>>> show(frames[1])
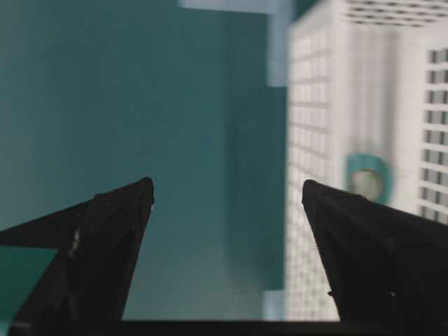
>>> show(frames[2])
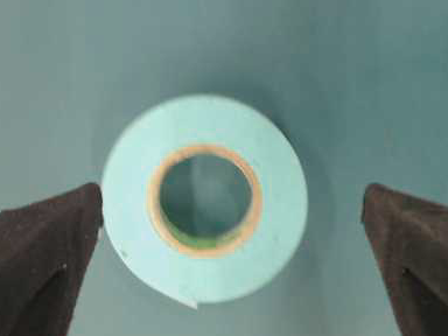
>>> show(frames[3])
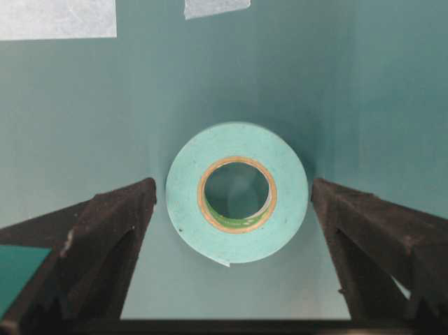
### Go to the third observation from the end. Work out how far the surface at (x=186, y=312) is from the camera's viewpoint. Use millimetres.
383

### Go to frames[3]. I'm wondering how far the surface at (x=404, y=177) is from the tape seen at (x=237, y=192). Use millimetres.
65

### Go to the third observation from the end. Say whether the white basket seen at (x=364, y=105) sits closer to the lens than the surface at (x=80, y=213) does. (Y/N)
N

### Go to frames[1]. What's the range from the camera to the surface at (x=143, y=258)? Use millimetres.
369

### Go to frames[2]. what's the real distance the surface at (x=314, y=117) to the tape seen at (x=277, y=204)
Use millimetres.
26

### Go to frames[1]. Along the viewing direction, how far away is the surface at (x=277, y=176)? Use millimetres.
376

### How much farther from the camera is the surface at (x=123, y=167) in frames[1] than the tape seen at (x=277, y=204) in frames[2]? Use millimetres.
158

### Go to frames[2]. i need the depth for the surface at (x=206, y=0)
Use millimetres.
199

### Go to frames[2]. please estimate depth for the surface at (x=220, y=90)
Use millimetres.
203

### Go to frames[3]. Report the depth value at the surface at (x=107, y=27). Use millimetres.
170

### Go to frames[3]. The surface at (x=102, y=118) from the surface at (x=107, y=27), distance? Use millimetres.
34

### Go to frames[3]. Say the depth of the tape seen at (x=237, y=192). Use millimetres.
181

